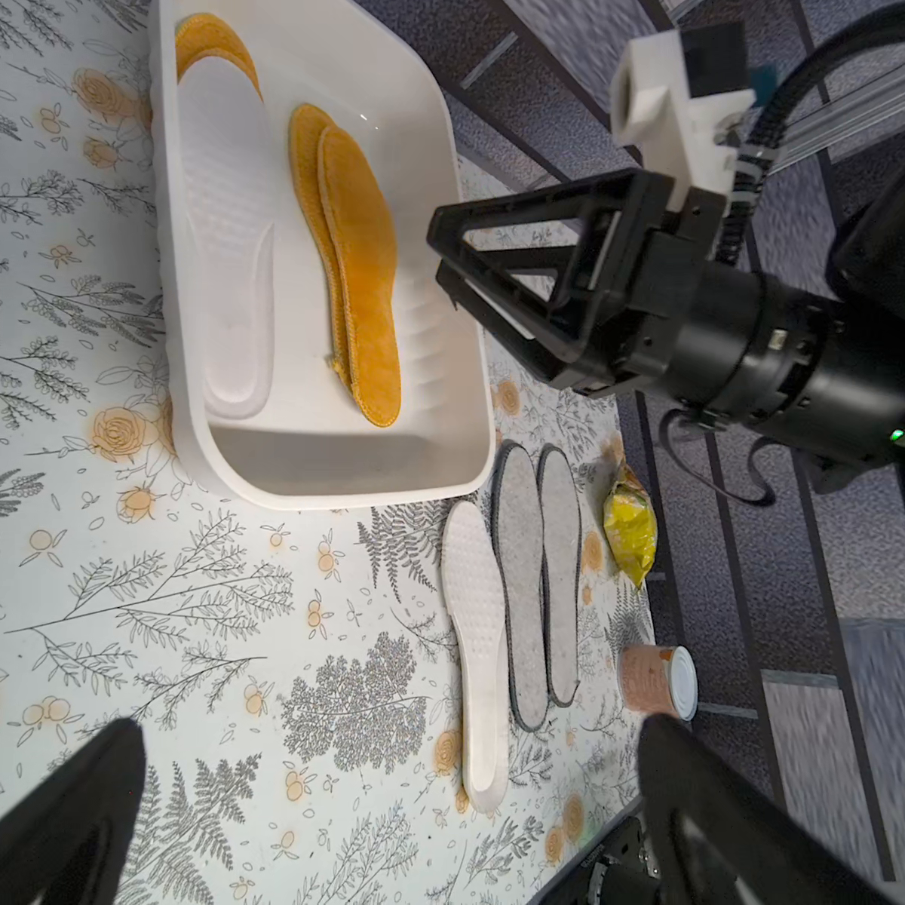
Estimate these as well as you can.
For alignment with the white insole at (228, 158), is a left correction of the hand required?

Yep.

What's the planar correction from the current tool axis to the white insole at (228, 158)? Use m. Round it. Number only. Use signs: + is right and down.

[-0.10, -0.10]

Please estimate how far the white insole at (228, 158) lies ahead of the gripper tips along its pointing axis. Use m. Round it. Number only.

0.30

